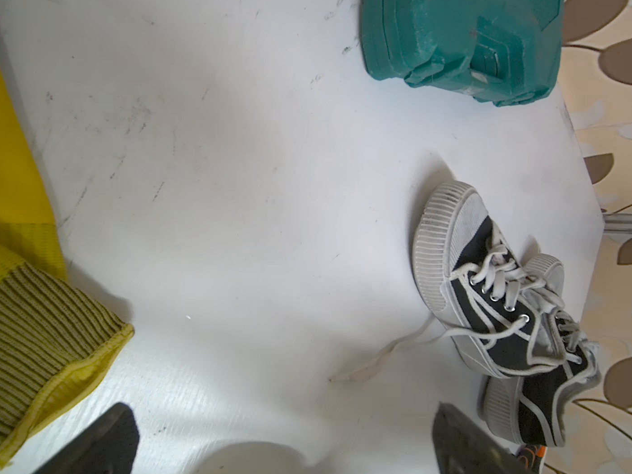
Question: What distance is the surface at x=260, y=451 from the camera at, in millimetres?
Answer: 209 millimetres

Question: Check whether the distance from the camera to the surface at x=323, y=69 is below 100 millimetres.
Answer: No

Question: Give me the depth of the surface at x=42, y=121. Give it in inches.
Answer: 4.8 inches

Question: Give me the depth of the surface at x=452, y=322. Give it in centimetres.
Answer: 31.9 centimetres

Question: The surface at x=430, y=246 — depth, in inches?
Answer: 11.0 inches

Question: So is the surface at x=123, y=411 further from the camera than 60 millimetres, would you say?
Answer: Yes

